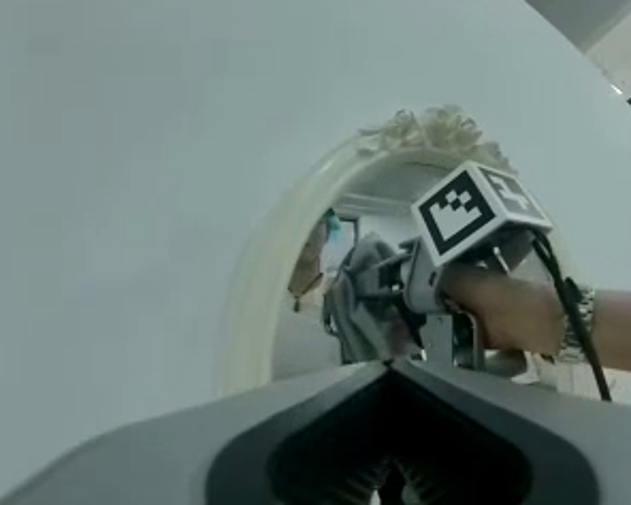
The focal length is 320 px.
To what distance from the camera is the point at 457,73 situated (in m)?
0.535

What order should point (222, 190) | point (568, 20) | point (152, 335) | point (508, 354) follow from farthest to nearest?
point (568, 20) → point (222, 190) → point (152, 335) → point (508, 354)

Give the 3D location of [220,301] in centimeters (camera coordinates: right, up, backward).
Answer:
(-9.0, -4.7, -30.9)

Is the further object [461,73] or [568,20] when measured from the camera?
[568,20]

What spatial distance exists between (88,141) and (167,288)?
0.606 ft

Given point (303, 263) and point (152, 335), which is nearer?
point (152, 335)

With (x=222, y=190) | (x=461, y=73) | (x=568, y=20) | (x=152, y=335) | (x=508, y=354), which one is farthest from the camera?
(x=568, y=20)

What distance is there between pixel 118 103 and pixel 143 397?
31.1 cm

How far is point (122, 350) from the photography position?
272 mm

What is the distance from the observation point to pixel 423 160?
0.430m

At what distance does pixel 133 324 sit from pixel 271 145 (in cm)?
23.9

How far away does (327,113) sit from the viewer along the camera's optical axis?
406mm

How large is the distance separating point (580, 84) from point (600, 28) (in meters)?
3.619

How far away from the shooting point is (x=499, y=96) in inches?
21.90

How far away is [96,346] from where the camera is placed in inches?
10.47

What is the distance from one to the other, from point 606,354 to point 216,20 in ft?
2.016

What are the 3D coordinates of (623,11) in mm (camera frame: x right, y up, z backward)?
(3546, 2796, -2063)

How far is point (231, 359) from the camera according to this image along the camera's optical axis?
28.6 centimetres

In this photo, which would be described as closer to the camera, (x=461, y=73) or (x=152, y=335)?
(x=152, y=335)

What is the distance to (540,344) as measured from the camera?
0.678ft

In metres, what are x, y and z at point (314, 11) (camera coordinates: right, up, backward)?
(-0.016, 0.417, -0.472)

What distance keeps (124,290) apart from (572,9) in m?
4.747

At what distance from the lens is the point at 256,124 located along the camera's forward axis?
1.228 ft
